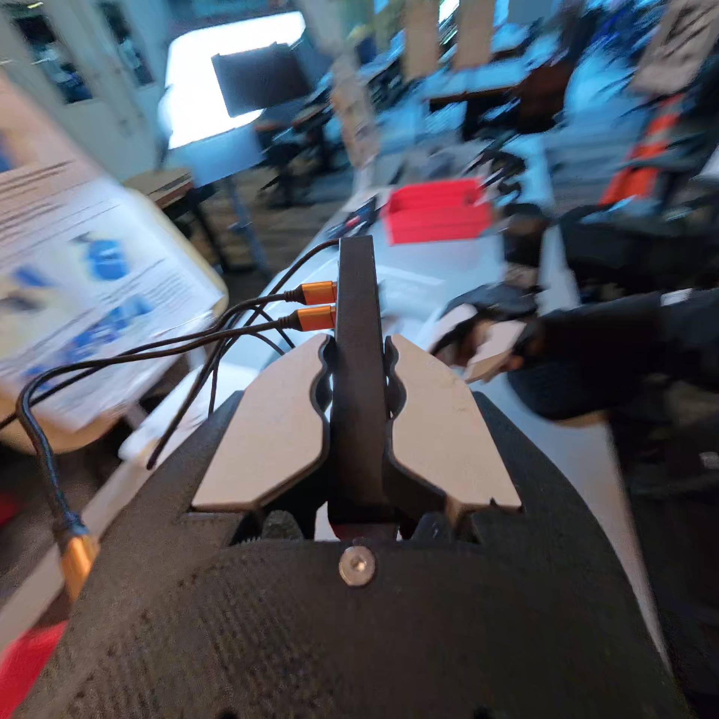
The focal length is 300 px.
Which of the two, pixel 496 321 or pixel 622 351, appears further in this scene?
pixel 622 351

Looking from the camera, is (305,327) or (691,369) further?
(691,369)

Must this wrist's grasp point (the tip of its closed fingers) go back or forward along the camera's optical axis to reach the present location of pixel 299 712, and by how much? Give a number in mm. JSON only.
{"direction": "back", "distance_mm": 108}

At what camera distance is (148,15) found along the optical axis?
4098mm

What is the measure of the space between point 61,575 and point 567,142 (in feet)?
15.205

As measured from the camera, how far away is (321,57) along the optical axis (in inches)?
21.03

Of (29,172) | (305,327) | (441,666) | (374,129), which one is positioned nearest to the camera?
(441,666)

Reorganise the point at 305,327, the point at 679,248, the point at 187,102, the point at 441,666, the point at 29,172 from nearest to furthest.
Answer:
the point at 441,666 < the point at 305,327 < the point at 29,172 < the point at 187,102 < the point at 679,248

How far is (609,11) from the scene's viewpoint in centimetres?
390.5

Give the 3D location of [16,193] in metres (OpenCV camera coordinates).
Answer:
(-0.416, -0.202, 0.366)

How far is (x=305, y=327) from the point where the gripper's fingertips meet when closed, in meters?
0.036

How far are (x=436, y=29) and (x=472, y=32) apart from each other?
22.3 cm

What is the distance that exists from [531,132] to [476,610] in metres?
3.494

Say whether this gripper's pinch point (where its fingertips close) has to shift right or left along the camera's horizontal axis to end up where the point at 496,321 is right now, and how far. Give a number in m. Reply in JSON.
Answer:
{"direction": "right", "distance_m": 0.156}

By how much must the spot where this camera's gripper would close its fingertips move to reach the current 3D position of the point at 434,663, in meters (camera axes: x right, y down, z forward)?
(0.010, 0.050, -0.104)

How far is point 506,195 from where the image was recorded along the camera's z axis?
1.040 m

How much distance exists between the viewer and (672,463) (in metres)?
0.366

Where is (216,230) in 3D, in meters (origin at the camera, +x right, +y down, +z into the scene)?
(-1.533, -1.380, 3.236)

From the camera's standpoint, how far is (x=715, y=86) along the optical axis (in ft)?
7.103

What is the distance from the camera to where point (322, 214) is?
10.179 ft

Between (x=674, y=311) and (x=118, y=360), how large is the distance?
0.686m

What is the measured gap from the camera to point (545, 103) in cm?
237.5

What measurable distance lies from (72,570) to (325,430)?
0.150 m

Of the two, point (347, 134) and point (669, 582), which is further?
point (347, 134)

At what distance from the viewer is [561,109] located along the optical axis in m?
2.412

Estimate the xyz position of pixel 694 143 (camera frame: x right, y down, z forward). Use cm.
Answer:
(202.0, -129.9, 181.9)

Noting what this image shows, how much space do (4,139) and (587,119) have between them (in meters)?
5.241
